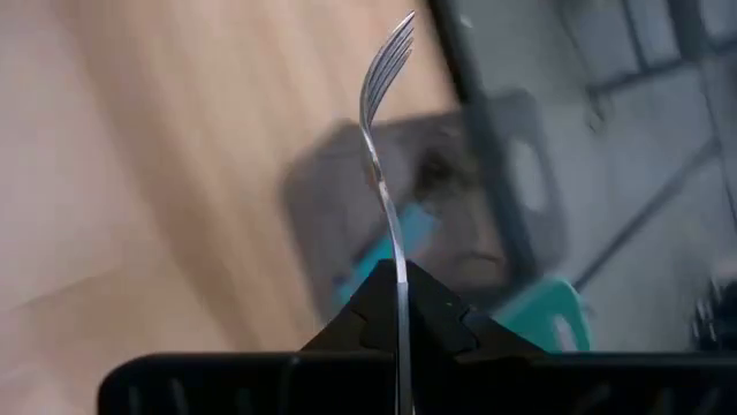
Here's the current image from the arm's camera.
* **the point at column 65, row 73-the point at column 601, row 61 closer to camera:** The point at column 65, row 73.
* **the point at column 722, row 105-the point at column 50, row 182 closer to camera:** The point at column 50, row 182.
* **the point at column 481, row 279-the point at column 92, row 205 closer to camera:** The point at column 92, row 205.
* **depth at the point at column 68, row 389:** 7.1 inches.
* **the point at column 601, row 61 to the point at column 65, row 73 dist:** 110.9 inches.
